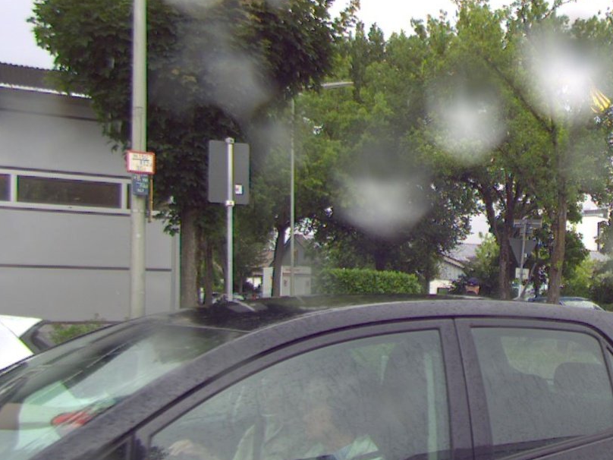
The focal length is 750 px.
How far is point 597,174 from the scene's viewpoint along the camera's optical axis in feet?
102

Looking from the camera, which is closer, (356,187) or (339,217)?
(356,187)

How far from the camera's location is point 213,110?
9183 millimetres

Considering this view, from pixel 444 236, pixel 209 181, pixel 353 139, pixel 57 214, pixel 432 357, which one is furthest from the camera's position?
pixel 444 236

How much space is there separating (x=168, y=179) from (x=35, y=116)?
6323mm

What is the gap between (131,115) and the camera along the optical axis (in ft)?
25.2

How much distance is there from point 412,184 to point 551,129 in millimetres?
14619

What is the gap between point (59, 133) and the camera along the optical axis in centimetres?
1526

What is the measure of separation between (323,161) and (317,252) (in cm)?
3826

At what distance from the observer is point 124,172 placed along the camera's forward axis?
756cm

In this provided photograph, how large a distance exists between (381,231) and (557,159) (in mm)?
32511

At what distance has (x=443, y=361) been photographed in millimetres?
2457

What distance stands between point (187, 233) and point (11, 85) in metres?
6.25

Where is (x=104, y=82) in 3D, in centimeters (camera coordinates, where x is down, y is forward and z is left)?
(-158, 922, 220)

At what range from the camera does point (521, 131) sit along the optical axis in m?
16.5

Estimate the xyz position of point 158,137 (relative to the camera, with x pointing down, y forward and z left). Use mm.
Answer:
(-1046, 9549, 1689)

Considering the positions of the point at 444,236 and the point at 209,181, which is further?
the point at 444,236

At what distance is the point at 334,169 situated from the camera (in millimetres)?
31297

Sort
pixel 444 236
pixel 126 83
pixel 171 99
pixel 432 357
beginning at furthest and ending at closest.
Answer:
pixel 444 236 → pixel 171 99 → pixel 126 83 → pixel 432 357

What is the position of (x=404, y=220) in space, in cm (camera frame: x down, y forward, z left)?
(-55, 4407, -588)

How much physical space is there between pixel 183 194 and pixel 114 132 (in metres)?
1.06

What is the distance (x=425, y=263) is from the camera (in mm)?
54743

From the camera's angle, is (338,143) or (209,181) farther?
(338,143)
